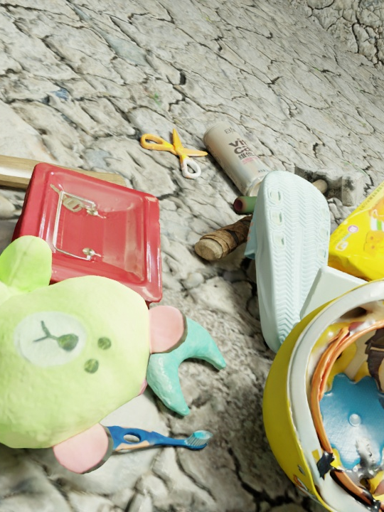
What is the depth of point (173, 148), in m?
0.948
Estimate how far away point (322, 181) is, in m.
0.869
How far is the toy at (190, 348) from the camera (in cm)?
60.6
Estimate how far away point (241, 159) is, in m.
0.972
